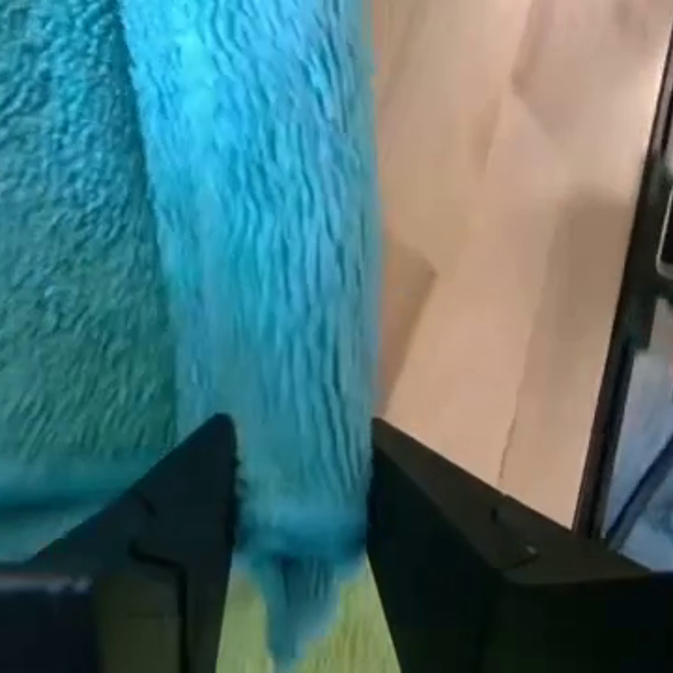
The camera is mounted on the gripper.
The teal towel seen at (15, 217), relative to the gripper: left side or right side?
Left.

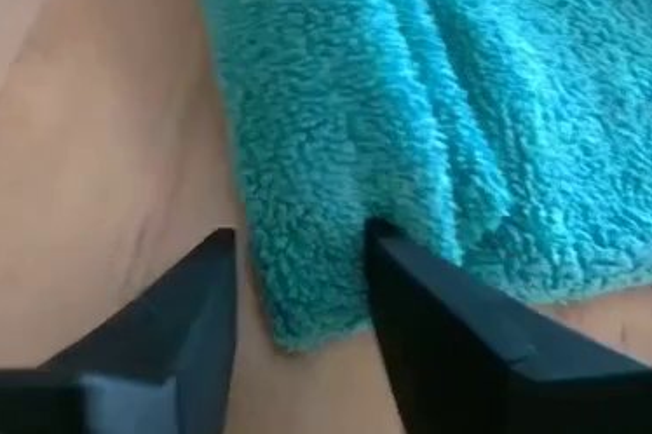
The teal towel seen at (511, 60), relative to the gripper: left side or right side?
Right.

